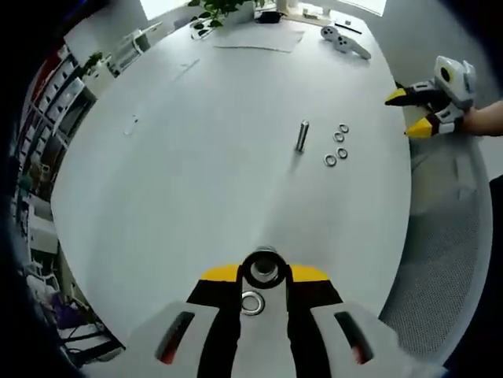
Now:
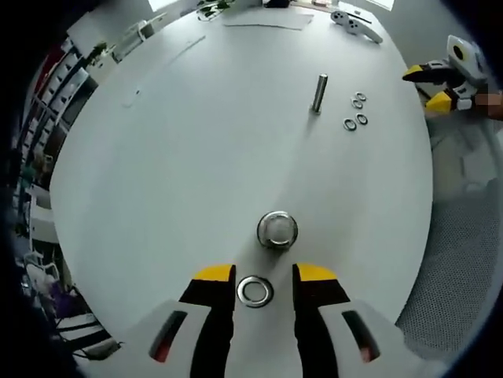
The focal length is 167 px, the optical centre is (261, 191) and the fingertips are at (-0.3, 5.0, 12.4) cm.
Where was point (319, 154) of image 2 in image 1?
[301, 191]
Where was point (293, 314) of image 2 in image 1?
[286, 315]
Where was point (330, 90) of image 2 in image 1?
[314, 125]
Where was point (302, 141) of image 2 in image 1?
[286, 178]
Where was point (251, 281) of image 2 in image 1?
[247, 295]
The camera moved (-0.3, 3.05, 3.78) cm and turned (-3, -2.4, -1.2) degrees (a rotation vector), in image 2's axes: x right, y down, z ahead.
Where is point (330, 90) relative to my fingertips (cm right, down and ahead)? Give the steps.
In image 1: (314, 125)
Lens distortion: too large to triangulate
Depth by eye ~ 20.1 cm
Right of the camera ~ 10.3 cm
Down from the camera ~ -15.0 cm
Offset = (right, down, depth) - fingertips = (10.3, -15.0, 20.1) - (-0.3, 5.0, 12.4) = (10.6, -20.0, 7.7) cm
Between the fingers? no
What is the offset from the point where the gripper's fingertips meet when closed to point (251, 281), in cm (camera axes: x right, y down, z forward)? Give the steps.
In image 1: (247, 295)
Lens distortion: too large to triangulate
Depth by eye ~ 14.7 cm
Right of the camera ~ -0.9 cm
Down from the camera ~ 8.8 cm
Offset = (right, down, depth) - fingertips = (-0.9, 8.8, 14.7) - (-0.3, 5.0, 12.4) = (-0.6, 3.8, 2.3) cm
Between the fingers? no
